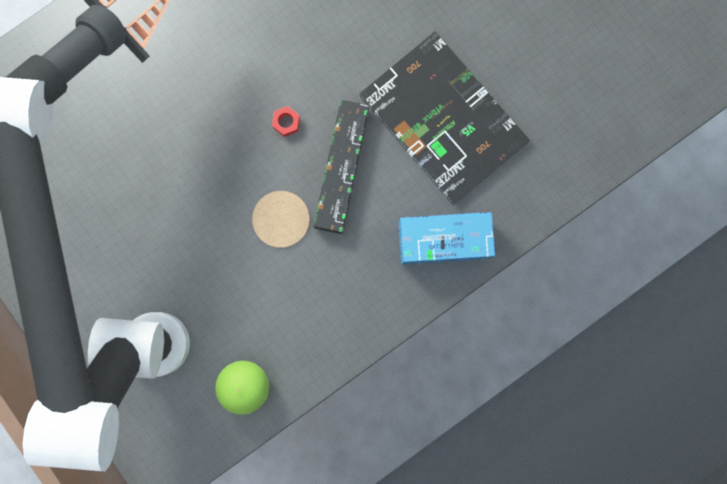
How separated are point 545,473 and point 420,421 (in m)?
0.834

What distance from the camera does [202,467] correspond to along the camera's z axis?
1.268 meters

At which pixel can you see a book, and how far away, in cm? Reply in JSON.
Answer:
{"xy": [444, 118], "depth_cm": 130.1}

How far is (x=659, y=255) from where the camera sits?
6.979ft

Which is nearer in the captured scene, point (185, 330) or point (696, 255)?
point (185, 330)

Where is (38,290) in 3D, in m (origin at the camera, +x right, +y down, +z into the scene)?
(-0.354, 0.053, 0.921)

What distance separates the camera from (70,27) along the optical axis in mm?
1327

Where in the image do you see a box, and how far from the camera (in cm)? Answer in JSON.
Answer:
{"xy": [341, 167], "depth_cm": 127.3}

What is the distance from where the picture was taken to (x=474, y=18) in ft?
4.364

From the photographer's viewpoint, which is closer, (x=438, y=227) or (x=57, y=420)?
(x=57, y=420)

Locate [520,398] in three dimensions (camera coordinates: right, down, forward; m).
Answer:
(0.347, 0.345, 1.871)

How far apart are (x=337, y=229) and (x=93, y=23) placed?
446 mm

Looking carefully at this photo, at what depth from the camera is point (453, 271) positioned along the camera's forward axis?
129.5cm

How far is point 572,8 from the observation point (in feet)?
4.370

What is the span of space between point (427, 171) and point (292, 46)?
0.289m

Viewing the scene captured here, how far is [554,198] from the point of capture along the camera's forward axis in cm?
130.5

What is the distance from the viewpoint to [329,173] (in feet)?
4.173

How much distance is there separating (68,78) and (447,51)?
0.572 metres
